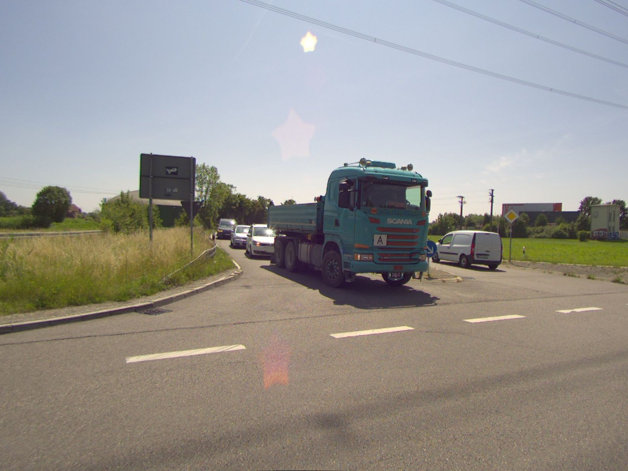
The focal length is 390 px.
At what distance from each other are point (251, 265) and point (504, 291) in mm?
8557

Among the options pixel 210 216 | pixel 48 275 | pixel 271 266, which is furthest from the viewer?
pixel 210 216

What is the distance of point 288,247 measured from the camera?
14276 millimetres

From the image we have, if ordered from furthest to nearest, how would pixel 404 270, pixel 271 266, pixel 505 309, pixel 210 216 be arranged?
pixel 210 216 > pixel 271 266 > pixel 404 270 > pixel 505 309

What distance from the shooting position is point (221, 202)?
233 ft

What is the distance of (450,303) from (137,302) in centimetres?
672

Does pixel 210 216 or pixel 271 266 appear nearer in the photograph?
pixel 271 266

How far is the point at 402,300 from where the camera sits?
914cm

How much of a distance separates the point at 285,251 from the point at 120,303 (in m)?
7.56

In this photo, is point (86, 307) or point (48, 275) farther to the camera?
point (48, 275)

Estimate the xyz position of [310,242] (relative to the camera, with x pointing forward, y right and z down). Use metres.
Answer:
(12.41, -0.11, 0.22)

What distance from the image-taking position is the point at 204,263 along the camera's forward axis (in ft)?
39.9

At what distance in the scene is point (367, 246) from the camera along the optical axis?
1008cm

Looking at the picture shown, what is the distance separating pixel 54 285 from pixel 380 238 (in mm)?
7414

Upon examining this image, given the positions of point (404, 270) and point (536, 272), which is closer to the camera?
point (404, 270)

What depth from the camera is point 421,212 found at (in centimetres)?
1068

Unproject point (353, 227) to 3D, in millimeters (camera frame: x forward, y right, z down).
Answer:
(10103, 1017, -208)

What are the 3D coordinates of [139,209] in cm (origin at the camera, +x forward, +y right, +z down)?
(4662, -2131, -311)

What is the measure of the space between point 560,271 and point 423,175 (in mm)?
11389

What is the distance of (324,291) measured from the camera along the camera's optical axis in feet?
33.0

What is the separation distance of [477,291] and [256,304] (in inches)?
251

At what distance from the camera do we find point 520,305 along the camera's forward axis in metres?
8.98

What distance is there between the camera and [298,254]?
1325cm
